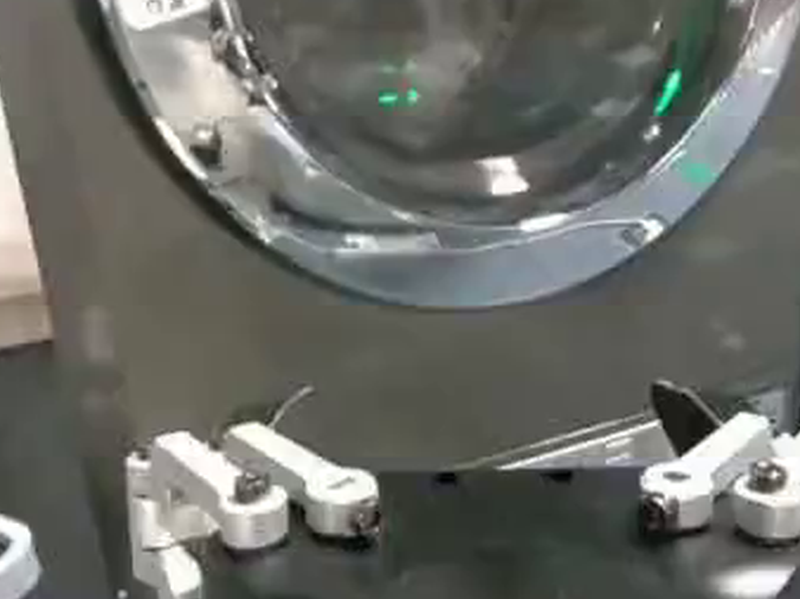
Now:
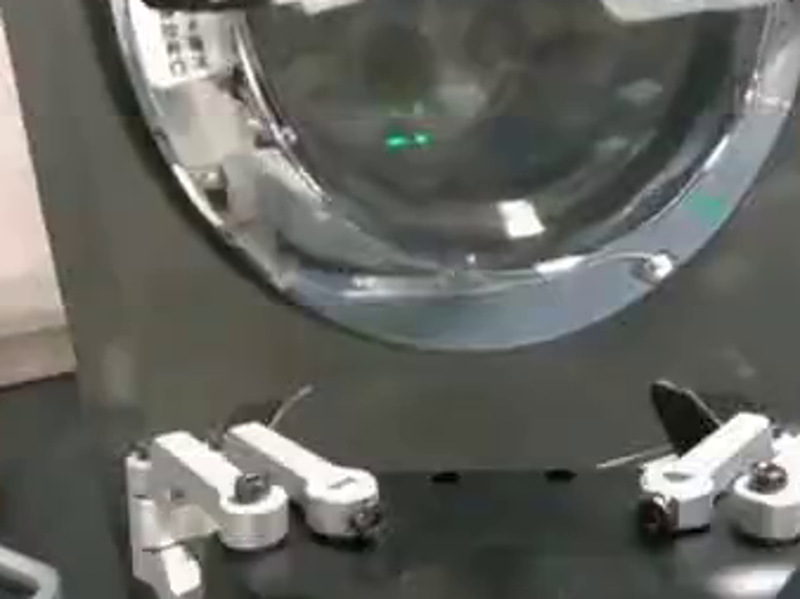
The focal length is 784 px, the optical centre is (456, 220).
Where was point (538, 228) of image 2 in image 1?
[527, 186]
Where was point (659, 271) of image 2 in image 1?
[648, 234]
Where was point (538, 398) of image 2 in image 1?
[524, 362]
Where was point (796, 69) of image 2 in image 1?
[788, 38]
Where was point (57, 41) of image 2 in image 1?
out of view
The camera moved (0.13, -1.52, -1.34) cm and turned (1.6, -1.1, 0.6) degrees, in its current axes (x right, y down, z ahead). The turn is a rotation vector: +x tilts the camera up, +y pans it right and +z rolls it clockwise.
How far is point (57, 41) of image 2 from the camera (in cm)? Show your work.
Same point in image 1: out of view, so can't triangulate
Depth by eye ≈ 49.6 cm
